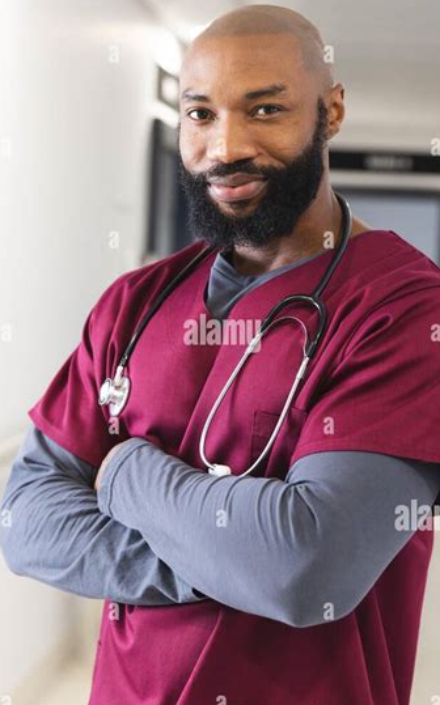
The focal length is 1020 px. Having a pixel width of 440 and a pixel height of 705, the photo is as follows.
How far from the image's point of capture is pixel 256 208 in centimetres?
122

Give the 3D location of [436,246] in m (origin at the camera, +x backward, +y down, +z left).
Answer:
(-8.76, -0.91, -1.85)

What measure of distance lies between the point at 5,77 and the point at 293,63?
201 centimetres

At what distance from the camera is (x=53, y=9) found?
339 centimetres

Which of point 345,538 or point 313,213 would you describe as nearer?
point 345,538

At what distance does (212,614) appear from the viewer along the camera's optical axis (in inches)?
47.2

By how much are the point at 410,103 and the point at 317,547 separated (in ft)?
23.6

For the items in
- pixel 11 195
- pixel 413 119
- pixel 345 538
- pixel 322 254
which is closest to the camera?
pixel 345 538

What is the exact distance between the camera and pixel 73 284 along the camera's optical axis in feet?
12.5

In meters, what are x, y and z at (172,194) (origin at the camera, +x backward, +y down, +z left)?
(-5.79, -0.89, 0.27)

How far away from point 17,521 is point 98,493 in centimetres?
15

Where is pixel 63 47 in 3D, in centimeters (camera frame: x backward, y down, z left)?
(-350, -104, 53)

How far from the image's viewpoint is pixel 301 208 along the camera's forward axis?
1238 millimetres

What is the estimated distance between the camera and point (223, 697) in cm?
118

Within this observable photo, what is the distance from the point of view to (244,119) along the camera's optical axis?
3.90 ft

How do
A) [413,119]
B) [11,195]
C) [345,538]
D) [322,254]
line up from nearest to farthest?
[345,538] → [322,254] → [11,195] → [413,119]

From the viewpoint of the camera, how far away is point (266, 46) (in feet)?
3.91

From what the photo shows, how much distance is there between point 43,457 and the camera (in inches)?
54.8

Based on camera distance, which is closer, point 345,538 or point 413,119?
point 345,538

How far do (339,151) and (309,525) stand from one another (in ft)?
25.5

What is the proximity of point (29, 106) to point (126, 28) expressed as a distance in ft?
4.25

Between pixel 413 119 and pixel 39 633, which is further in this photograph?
pixel 413 119

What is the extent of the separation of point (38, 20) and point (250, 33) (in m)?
2.27
